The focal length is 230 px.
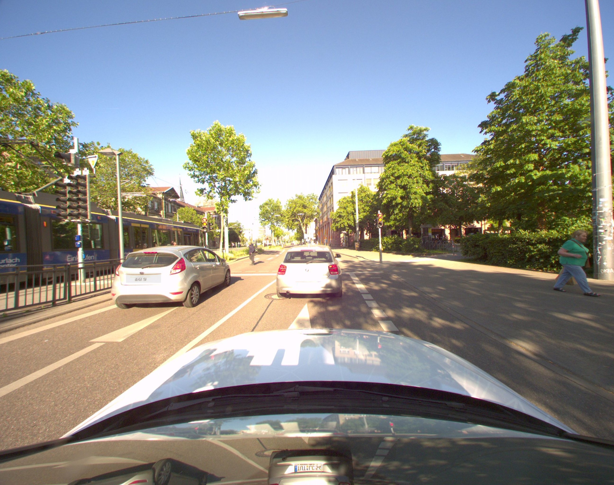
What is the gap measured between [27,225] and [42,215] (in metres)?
0.67

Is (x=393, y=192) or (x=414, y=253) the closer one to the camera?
(x=414, y=253)

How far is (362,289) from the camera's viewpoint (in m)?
7.01

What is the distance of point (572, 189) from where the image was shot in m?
8.41

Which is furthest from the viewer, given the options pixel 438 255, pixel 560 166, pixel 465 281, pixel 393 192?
pixel 393 192

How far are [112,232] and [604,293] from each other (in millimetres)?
18181

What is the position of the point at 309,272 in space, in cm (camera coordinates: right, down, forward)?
(-4, 84, 624)

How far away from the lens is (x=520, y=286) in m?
6.60

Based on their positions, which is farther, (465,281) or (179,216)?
(179,216)

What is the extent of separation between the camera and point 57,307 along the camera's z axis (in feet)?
17.1

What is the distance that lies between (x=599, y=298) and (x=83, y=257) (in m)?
15.4

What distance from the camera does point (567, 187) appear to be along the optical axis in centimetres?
890

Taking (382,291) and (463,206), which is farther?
(463,206)

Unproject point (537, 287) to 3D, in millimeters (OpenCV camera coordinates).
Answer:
(6247, 1273, 6349)

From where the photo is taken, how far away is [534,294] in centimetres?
571

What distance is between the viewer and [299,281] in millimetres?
5820

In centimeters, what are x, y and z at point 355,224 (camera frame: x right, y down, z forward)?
(698, -267, 3633)

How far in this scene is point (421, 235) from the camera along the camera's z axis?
25.9 meters

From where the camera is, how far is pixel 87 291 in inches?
273

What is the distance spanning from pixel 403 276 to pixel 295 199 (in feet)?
232

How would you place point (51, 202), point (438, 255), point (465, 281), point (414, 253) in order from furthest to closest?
1. point (414, 253)
2. point (438, 255)
3. point (51, 202)
4. point (465, 281)

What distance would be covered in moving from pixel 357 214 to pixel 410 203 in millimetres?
14222

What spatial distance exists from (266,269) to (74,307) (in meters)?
8.04
